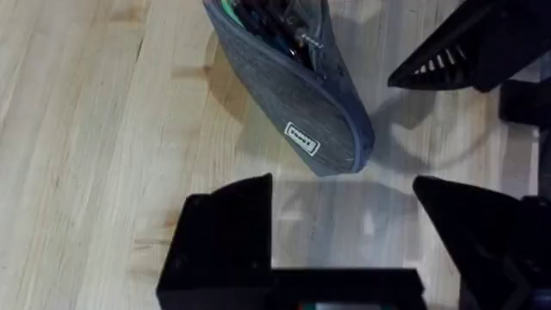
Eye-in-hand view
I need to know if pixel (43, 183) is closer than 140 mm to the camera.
No.
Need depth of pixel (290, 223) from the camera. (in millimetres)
326
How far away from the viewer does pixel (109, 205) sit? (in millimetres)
338
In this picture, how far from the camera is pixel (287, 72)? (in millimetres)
261
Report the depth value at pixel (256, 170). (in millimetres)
337
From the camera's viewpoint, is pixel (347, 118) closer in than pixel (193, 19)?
Yes.
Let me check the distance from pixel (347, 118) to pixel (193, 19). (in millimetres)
234
